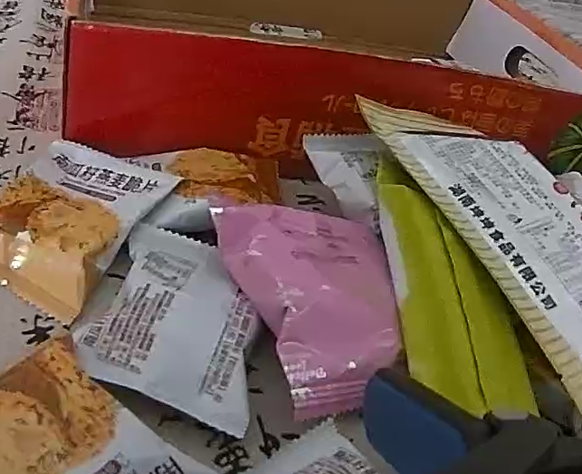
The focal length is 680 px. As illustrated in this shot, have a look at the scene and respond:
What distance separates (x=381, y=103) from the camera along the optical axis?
0.32 m

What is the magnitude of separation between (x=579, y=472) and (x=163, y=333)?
14.3 cm

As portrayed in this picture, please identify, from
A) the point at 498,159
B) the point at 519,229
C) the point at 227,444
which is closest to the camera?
the point at 227,444

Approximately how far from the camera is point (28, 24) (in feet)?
1.42

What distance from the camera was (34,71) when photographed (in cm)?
37.1

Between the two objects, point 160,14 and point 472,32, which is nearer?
point 160,14

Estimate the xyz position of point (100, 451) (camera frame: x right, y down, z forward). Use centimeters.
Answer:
(-4.4, 5.2, 15.2)

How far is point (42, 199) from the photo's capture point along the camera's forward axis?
0.25m

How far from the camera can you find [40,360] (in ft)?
0.55

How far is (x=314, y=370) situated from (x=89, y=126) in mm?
159

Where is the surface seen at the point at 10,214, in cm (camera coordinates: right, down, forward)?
(-10.2, -0.8, 23.2)

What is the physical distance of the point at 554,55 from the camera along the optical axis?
1.452 feet

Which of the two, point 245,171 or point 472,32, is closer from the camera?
point 245,171

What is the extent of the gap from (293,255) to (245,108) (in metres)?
0.10

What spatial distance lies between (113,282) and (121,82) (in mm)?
92

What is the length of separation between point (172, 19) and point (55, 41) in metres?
0.11

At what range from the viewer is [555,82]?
0.44 m

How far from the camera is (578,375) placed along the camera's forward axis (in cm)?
20.6

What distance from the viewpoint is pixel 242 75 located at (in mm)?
291

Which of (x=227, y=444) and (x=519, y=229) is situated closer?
(x=227, y=444)

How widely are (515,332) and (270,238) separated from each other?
92 mm

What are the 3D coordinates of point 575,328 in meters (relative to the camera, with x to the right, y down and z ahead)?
(0.100, 0.032, 0.221)

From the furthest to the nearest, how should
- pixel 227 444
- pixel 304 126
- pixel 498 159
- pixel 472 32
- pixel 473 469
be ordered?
pixel 472 32 > pixel 304 126 > pixel 498 159 > pixel 227 444 > pixel 473 469
